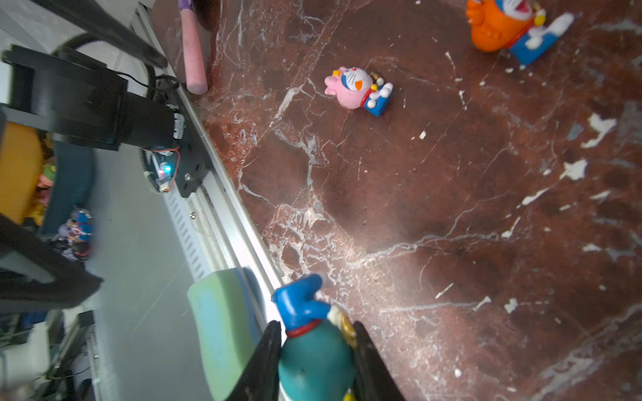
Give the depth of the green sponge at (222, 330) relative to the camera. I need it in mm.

219 millimetres

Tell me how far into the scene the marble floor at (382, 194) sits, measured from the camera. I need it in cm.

18.4 centimetres

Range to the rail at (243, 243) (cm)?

26.6 centimetres

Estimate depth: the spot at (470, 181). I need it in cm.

15.3 centimetres

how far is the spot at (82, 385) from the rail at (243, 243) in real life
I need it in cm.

64.6 centimetres

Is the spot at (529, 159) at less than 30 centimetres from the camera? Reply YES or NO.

YES

